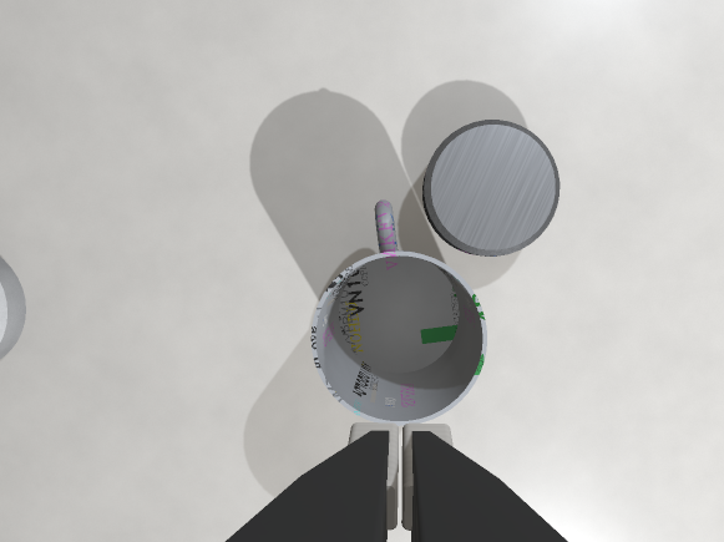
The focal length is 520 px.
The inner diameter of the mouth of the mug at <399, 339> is 84 mm.
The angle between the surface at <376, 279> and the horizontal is 0 deg.
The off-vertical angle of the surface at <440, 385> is 0 deg.
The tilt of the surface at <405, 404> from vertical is 0 deg.
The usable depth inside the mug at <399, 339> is 98 mm.
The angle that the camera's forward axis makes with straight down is 5 deg.
